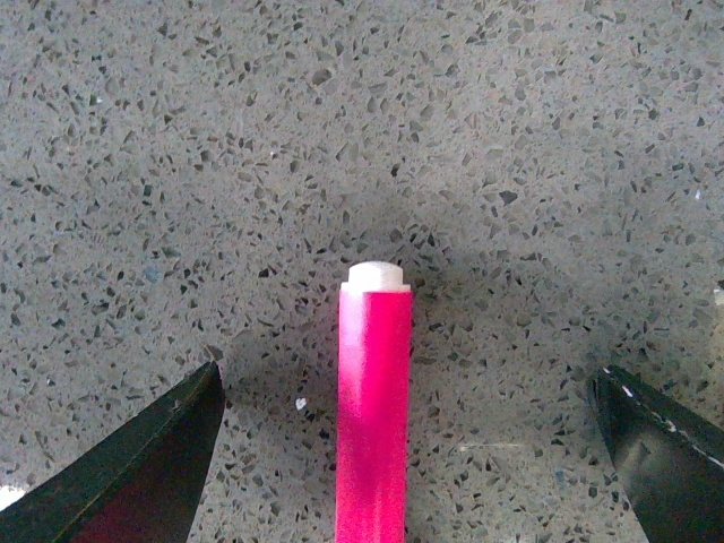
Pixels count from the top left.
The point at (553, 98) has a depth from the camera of 10.0 centimeters.
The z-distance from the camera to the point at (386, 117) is 10.2 centimeters.
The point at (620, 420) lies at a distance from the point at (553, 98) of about 7.0 centimeters.
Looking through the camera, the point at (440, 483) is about 10.2 centimeters away.
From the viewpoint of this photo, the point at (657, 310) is 9.9 centimeters away.
